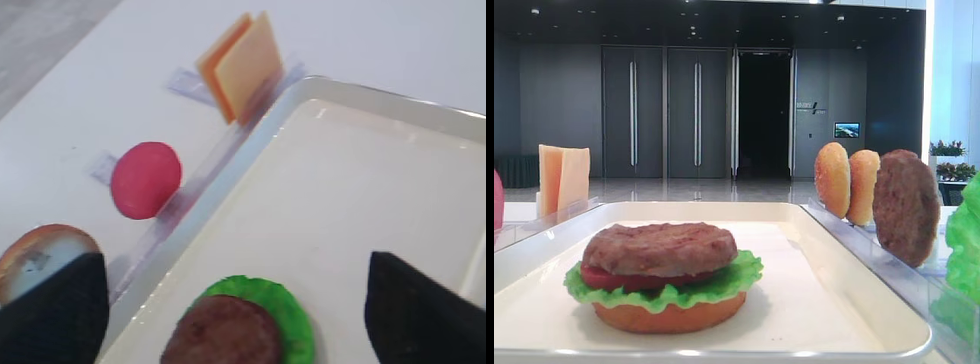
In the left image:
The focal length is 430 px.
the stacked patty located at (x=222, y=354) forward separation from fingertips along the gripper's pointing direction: 14.3 cm
